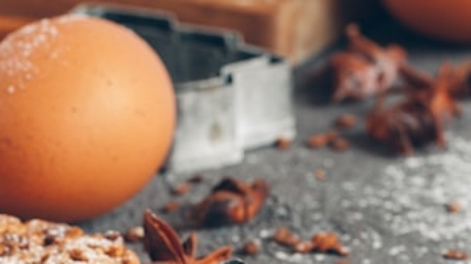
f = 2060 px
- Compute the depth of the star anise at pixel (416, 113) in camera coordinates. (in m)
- The z-distance from the camera to the star anise at pixel (416, 113) is 0.552 meters.
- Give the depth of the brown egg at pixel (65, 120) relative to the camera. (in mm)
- The brown egg at pixel (65, 120) sits 460 millimeters from the camera.
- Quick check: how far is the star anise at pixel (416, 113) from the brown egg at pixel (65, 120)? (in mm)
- Between the star anise at pixel (416, 113) and the brown egg at pixel (65, 120), the distance is 123 millimeters.
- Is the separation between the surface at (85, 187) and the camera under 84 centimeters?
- Yes.
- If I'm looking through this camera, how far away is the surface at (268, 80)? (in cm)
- The distance from the camera to the surface at (268, 80) is 53.2 centimeters.
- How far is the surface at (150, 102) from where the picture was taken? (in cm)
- The depth of the surface at (150, 102) is 47.5 centimeters.
